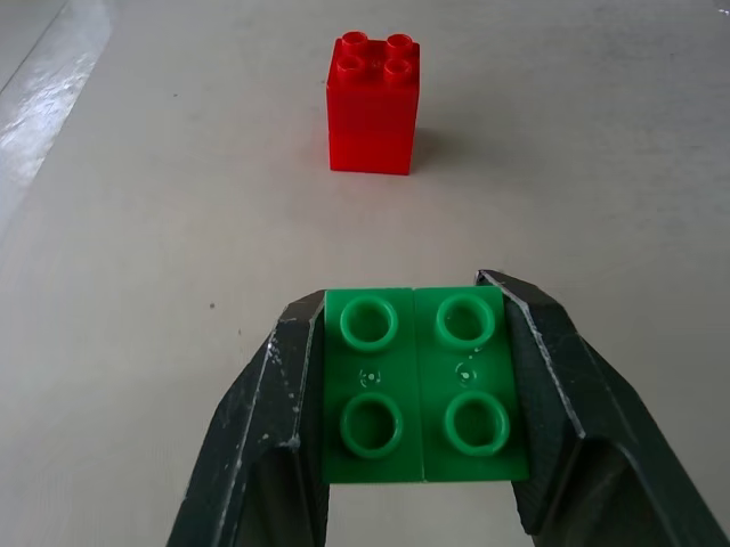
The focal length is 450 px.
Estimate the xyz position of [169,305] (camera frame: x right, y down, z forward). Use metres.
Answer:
(-0.063, 0.010, 0.145)

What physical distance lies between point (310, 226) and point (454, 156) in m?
0.065

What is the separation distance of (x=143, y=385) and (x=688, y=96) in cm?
25.0

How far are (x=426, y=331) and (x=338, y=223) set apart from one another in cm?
9.0

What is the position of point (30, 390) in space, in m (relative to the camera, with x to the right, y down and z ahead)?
(-0.098, 0.034, 0.130)

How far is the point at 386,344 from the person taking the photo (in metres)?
0.077

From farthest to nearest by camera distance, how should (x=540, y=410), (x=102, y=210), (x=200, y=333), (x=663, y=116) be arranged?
(x=663, y=116), (x=102, y=210), (x=200, y=333), (x=540, y=410)

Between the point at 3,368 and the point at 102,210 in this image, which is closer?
the point at 3,368

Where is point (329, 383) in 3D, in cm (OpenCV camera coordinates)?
(-0.6, 1.9, 7.7)

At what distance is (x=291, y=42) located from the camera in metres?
0.221

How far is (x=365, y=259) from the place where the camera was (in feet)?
0.505

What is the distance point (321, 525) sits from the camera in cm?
7.1

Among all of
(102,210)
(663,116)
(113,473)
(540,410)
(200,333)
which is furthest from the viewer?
(663,116)

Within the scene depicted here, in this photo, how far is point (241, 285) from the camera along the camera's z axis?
0.149 meters

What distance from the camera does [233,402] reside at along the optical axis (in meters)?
0.066

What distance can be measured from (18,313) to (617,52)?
0.904ft

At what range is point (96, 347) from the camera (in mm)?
138

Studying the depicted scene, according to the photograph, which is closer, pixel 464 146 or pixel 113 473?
pixel 113 473

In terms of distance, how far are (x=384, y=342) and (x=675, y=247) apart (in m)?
0.134

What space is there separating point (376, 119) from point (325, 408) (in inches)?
4.46

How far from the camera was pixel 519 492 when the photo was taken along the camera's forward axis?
75mm

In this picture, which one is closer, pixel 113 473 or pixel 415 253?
pixel 113 473

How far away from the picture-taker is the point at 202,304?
0.476 feet
